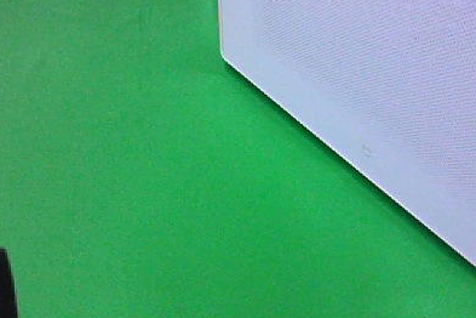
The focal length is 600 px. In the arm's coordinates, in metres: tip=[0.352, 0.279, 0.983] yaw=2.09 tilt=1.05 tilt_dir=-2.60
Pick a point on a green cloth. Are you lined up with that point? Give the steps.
Green cloth: at (86, 171)
Where the gripper would land if it went straight down: below the picture
Gap right in the picture ≈ -0.131 m
Gap up in the picture ≈ 0.224 m
Picture right, in the arm's axes = (cos(yaw), sin(yaw)) = (cos(2.09), sin(2.09)) = (-0.496, 0.868)
Picture up, in the arm's axes = (-sin(yaw), cos(yaw)) = (-0.868, -0.496)
Move = gap right × picture right + gap up × picture up = -0.131 × (-0.496, 0.868) + 0.224 × (-0.868, -0.496) = (-0.129, -0.225) m
New position = tip + move = (0.352, 0.279) + (-0.129, -0.225) = (0.223, 0.054) m
Distance to move = √((-0.129)² + (-0.225)²) = 0.259 m
Lined up (within 0.02 m)? 0.259 ≥ 0.02, so no
